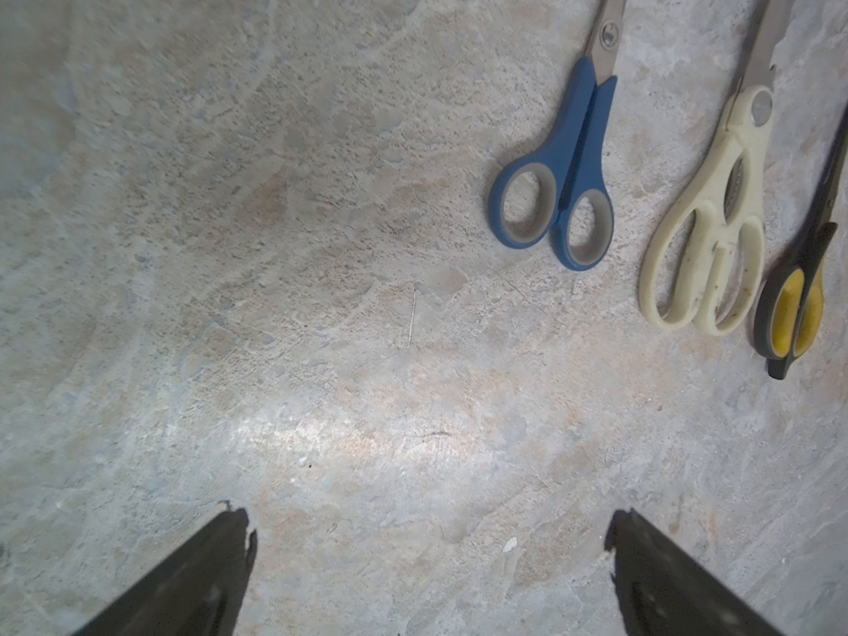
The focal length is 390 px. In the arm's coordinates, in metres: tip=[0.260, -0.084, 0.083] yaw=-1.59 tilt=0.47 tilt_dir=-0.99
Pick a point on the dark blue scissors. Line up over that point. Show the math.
Dark blue scissors: at (564, 165)
Where the gripper would land: (364, 398)
Gap right in the picture ~ 0.085 m
Gap up in the picture ~ 0.089 m
Picture right, in the arm's axes = (cos(yaw), sin(yaw)) = (cos(-1.59), sin(-1.59)) = (-0.019, -1.000)
Picture up, in the arm's axes = (-sin(yaw), cos(yaw)) = (1.000, -0.019)
Move = gap right * picture right + gap up * picture up = 0.085 * (-0.019, -1.000) + 0.089 * (1.000, -0.019) = (0.087, -0.087) m
Goal = tip + move = (0.260, -0.084) + (0.087, -0.087) = (0.347, -0.171) m
Length of the move = sqrt(0.087**2 + (-0.087)**2) = 0.123 m
Lined up already (within 0.02 m)? 0.123 >= 0.02, so no
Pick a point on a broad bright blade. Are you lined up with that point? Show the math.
Broad bright blade: at (776, 18)
Where the gripper would land: (364, 398)
Gap right in the picture ~ 0.208 m
Gap up in the picture ~ 0.158 m
Picture right, in the arm's axes = (cos(yaw), sin(yaw)) = (cos(-1.59), sin(-1.59)) = (-0.019, -1.000)
Picture up, in the arm's axes = (-sin(yaw), cos(yaw)) = (1.000, -0.019)
Move = gap right * picture right + gap up * picture up = 0.208 * (-0.019, -1.000) + 0.158 * (1.000, -0.019) = (0.154, -0.211) m
Goal = tip + move = (0.260, -0.084) + (0.154, -0.211) = (0.414, -0.295) m
Length of the move = sqrt(0.154**2 + (-0.211)**2) = 0.261 m
Lined up (within 0.02 m)? 0.261 >= 0.02, so no
